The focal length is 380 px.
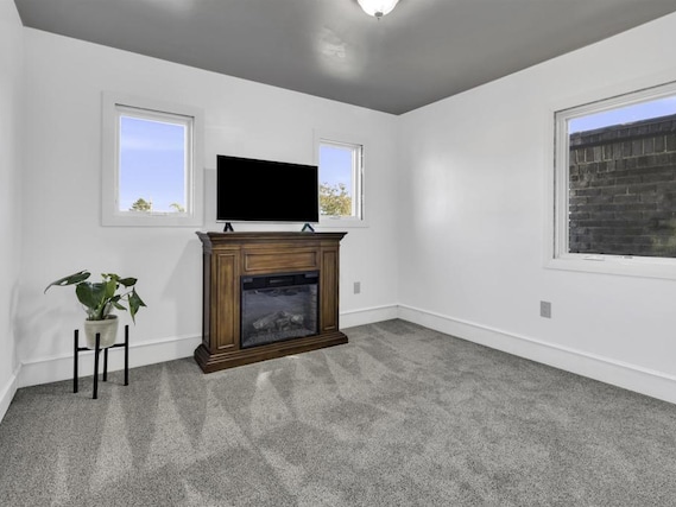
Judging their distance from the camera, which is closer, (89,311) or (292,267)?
(89,311)

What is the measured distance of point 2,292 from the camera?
87.0 inches

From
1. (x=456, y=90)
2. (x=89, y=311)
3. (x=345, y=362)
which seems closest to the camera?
(x=89, y=311)

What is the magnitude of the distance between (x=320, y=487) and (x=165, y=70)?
3.26m

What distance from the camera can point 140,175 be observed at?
10.2 ft

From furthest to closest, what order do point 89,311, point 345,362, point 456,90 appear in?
point 456,90 → point 345,362 → point 89,311

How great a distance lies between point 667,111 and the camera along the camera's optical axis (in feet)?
8.37

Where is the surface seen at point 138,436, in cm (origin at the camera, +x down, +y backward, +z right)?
(99, -203, -108)

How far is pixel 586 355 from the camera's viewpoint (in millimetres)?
2883

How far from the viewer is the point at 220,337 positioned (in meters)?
3.05

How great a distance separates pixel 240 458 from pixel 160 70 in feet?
9.84

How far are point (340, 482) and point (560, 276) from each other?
2447mm

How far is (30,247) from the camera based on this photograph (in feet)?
8.76

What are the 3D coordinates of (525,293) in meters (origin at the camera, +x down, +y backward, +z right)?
(0.36, -3.32, 1.67)

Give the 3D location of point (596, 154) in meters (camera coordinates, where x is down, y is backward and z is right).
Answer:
(-0.77, -2.93, 2.03)

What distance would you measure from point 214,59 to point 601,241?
344cm

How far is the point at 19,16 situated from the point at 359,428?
11.2 ft

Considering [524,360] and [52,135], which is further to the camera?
[524,360]

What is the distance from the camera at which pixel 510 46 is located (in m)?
2.87

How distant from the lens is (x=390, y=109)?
442 cm

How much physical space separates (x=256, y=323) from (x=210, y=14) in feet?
7.74

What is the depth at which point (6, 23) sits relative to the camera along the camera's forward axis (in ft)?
7.30
